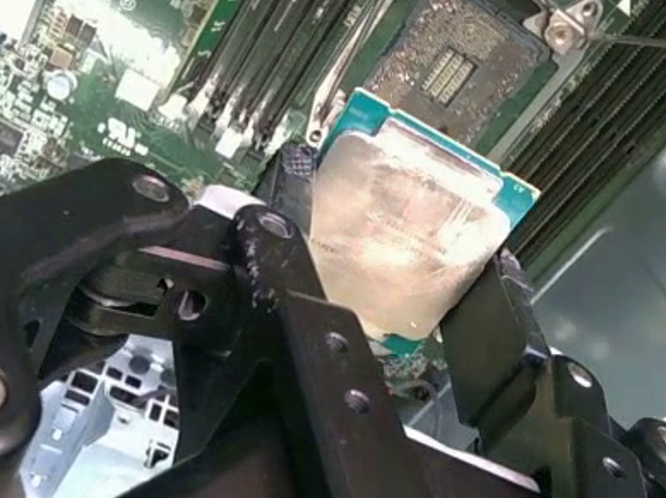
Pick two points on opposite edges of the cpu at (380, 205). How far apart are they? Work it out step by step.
Actual span ≈ 4.4 cm
Opposite edges: (317, 153), (473, 282)
Apparent span = √((473 − 317)² + (282 − 153)²) = 202 px
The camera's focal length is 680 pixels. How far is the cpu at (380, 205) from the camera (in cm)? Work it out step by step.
Distance from the camera = focal length × actual span / apparent span = 680 × 4.4 / 202 = 14.8 cm
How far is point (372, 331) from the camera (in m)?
0.156
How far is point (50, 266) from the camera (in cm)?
7.9
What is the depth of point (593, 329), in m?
0.262
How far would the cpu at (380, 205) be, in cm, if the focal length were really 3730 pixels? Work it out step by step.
Distance from the camera = focal length × actual span / apparent span = 3730 × 4.4 / 202 = 81.2 cm
